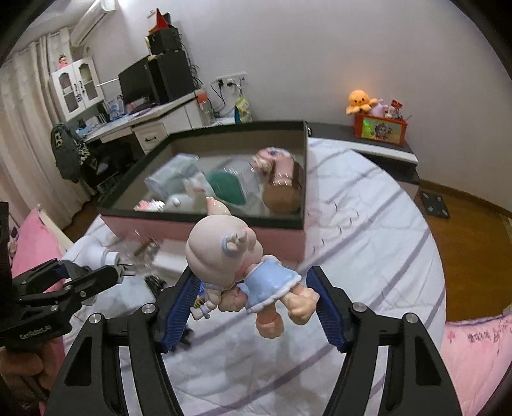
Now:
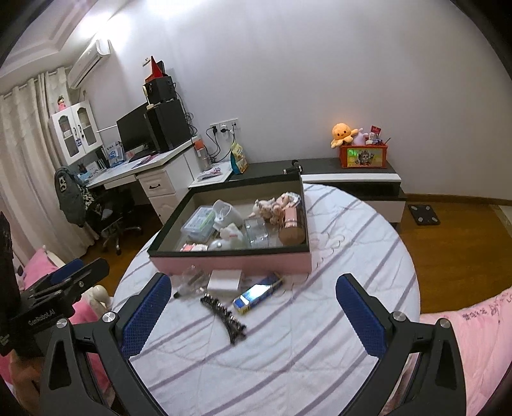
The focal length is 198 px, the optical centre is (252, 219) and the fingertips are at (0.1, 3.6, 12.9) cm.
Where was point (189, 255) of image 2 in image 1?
[144, 216]
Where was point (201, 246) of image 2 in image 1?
[158, 204]
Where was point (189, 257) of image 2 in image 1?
[143, 218]
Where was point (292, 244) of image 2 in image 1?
[282, 211]
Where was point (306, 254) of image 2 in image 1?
[297, 233]
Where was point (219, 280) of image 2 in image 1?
[170, 254]
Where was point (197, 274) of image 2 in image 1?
[146, 243]
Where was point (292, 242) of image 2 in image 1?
[283, 208]
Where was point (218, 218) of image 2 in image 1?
[189, 169]
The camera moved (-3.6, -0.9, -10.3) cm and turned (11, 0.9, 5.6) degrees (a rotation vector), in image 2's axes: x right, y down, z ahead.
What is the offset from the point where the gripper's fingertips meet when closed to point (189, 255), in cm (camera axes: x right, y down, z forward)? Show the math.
Same point in image 1: (144, 216)
Lens distortion: too large to triangulate
Depth by eye ~ 29.6 cm
Right of the camera ~ -9.9 cm
Down from the camera ~ 5.6 cm
From the fingertips = (right, down, depth) - fingertips = (-9.9, 5.6, 29.6) - (0.1, 3.6, 12.9) = (-10.0, 2.0, 16.7) cm
Would closing now pinch that exact spot? no
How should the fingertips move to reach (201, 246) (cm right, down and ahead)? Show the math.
Same point in image 1: (158, 204)
Lens distortion: too large to triangulate
Depth by eye ~ 34.0 cm
Right of the camera ~ -9.0 cm
Down from the camera ~ 4.7 cm
From the fingertips = (right, down, depth) - fingertips = (-9.0, 4.7, 34.0) - (0.1, 3.6, 12.9) = (-9.1, 1.1, 21.1) cm
Would closing now pinch that exact spot? no
